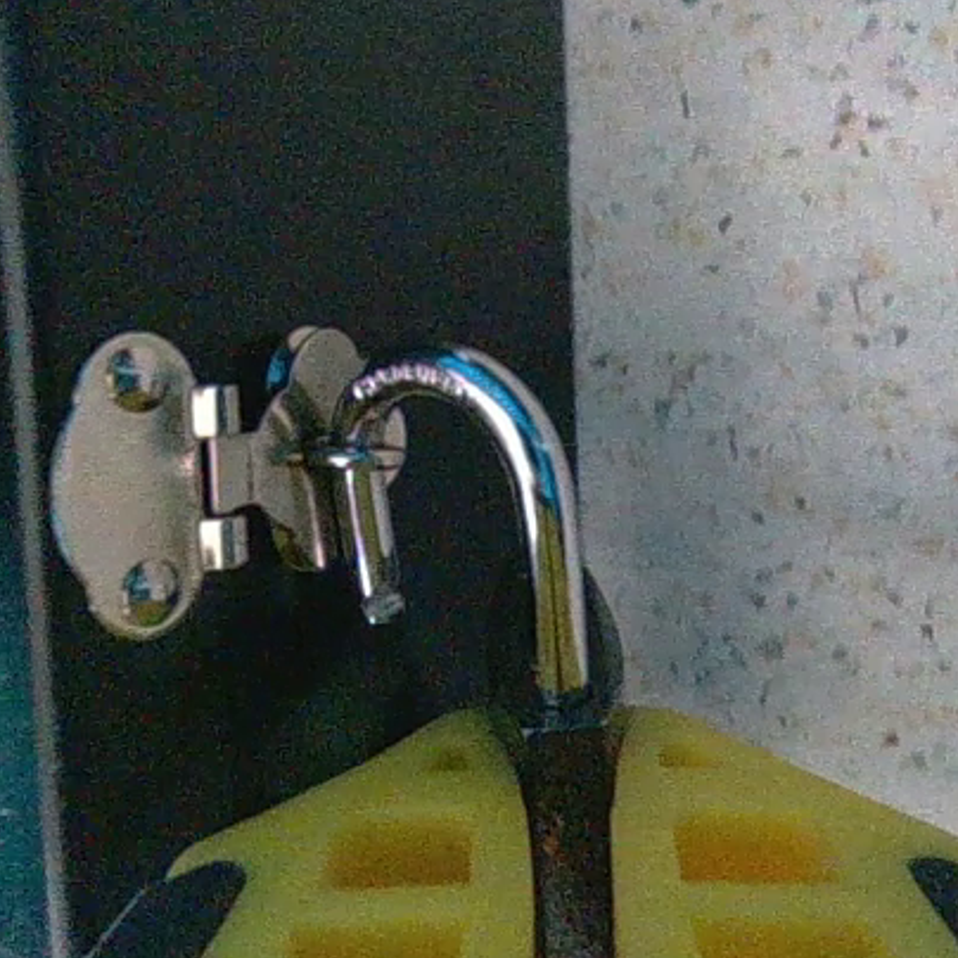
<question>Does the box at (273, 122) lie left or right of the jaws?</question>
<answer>left</answer>
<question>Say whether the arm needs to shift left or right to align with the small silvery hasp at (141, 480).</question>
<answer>left</answer>
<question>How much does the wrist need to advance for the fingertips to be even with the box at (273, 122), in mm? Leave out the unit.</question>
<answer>16</answer>
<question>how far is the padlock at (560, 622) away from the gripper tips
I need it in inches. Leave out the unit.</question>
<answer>1</answer>
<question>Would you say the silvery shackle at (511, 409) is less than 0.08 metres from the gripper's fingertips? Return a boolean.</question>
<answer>true</answer>
